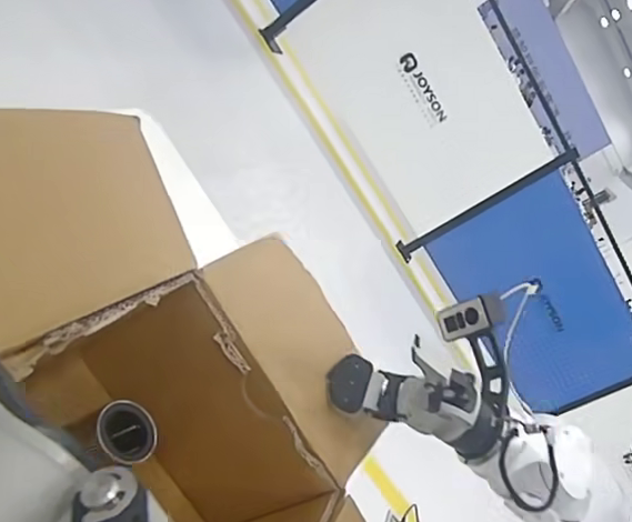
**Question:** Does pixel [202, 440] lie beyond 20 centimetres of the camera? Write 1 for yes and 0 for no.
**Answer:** 1

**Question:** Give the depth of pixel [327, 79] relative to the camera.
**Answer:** 302.9 centimetres

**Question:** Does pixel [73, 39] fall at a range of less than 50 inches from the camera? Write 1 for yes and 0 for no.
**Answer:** 0

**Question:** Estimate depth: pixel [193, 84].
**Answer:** 225.9 centimetres

